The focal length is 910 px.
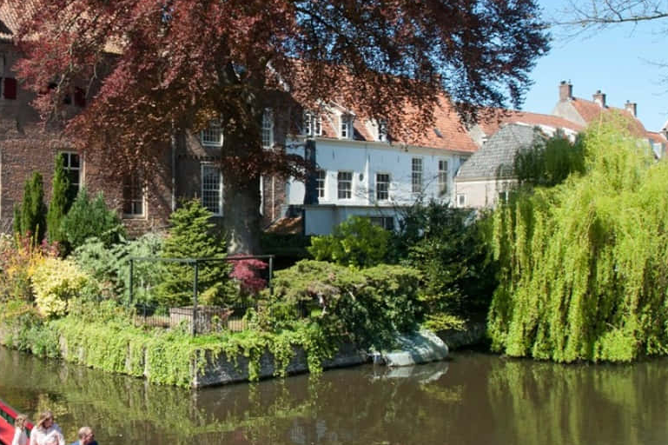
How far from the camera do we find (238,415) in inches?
625

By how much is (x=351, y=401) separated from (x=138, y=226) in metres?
14.4

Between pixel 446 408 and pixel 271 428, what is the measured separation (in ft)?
11.8

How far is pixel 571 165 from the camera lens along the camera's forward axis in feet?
76.5

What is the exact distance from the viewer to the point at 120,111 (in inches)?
848

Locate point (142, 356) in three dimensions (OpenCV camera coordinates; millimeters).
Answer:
(-3952, 2784, 18411)

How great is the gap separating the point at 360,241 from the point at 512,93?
16.3 ft

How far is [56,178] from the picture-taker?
1049 inches

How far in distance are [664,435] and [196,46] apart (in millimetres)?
10833

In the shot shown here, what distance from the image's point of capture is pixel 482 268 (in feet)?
77.8

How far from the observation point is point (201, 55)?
1836cm

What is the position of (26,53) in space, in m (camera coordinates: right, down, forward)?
(-9.07, -5.03, 25.71)

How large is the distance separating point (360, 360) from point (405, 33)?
7345 mm

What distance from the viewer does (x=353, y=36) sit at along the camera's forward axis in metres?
20.8

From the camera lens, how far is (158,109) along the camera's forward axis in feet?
71.2

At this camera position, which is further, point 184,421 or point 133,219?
point 133,219

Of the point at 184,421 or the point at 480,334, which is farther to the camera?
the point at 480,334

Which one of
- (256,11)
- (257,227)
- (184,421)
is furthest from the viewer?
(257,227)

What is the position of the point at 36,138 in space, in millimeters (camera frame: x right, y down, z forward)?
(-9458, -2692, 27829)

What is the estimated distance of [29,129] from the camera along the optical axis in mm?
27616

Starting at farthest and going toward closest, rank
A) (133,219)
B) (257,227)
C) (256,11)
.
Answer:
(133,219) → (257,227) → (256,11)

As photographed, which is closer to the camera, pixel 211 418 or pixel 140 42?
pixel 211 418

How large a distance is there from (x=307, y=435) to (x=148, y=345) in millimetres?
4895
